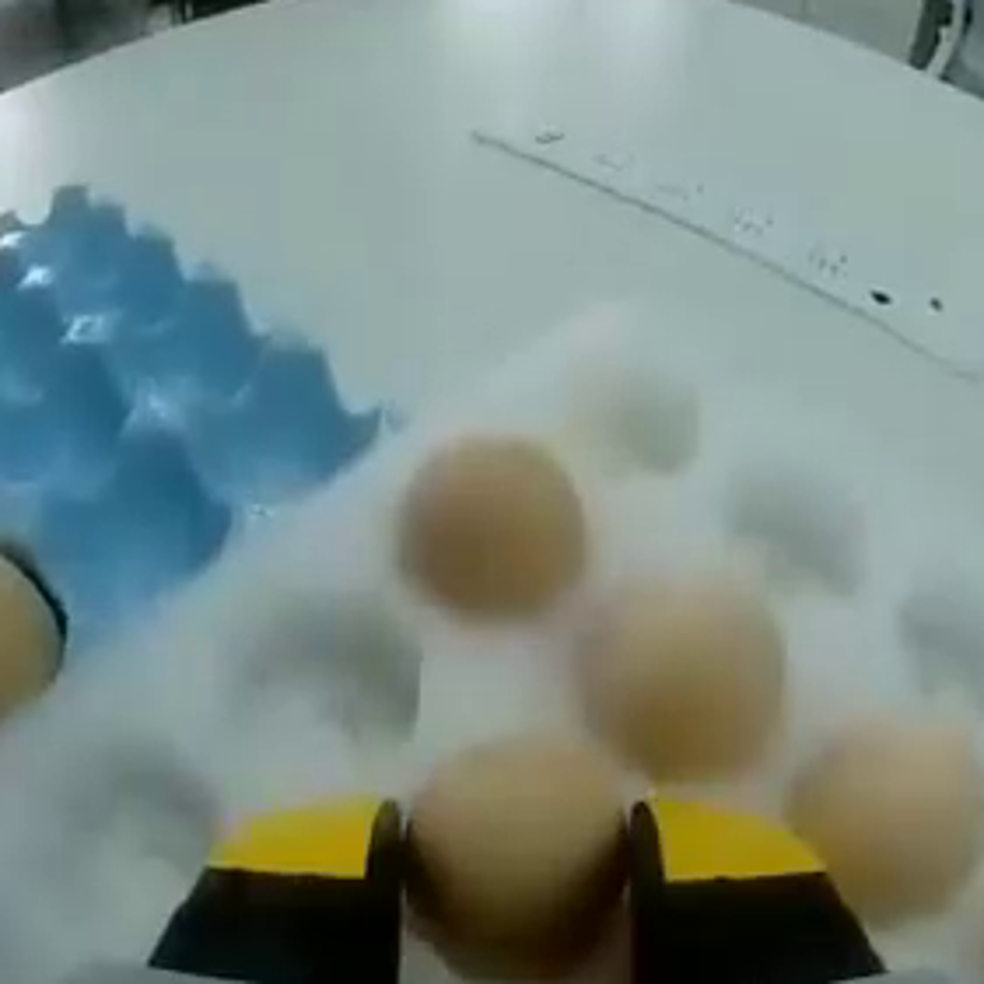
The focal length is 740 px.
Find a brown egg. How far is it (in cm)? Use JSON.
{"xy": [492, 541], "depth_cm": 15.1}
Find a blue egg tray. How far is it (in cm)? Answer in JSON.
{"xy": [134, 421], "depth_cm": 17.6}
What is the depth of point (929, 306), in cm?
30.9
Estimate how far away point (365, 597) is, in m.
0.151
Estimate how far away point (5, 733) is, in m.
0.120
